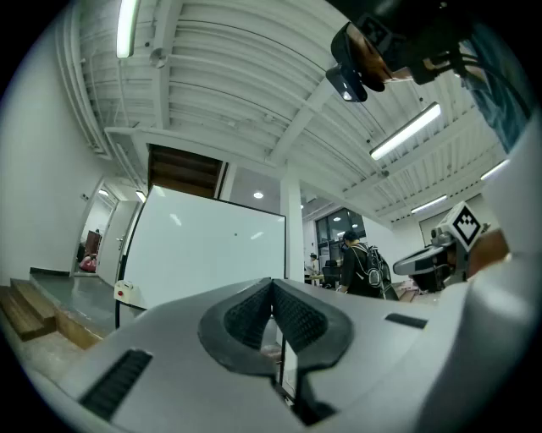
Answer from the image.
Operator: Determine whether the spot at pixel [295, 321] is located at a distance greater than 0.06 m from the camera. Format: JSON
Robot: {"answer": true}
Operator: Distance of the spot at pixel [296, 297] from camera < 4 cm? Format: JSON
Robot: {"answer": false}
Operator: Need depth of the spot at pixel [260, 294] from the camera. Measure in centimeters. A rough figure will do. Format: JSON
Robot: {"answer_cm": 9}
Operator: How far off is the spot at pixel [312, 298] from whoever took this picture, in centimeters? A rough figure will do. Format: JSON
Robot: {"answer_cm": 7}
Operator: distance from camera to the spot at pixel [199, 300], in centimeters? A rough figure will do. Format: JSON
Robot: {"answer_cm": 6}
